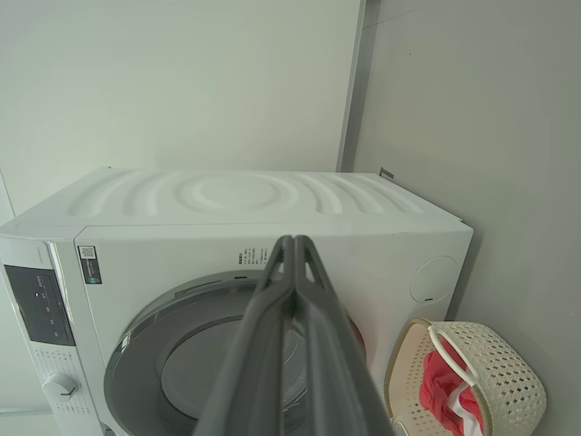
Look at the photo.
1. Is it the case that the surface at <185, 311> is closer to the camera than the whole washing machine located at <235, 200>? Answer in JSON.
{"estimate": true}
2. How far from the camera would you say the surface at <88, 130> is? (in millimetres) Answer in JSON.
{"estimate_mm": 945}
3. How far back from the lens is the surface at <317, 33>? (in millimetres) Answer in JSON.
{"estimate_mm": 954}
4. Determine whether the surface at <411, 372> or the surface at <198, 82> is closer to the camera. Answer in JSON.
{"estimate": "surface at <411, 372>"}
5. Report the depth value at the surface at <13, 142>. (in millimetres) Answer in JSON.
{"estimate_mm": 924}
6. The surface at <265, 64> is how far from the camera? (in millimetres) Answer in JSON.
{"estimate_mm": 964}
7. Not the pixel distance, the real one: how far is the surface at <411, 372> from the whole washing machine located at <235, 200>? (in millimetres) Answer in JSON.
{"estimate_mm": 505}
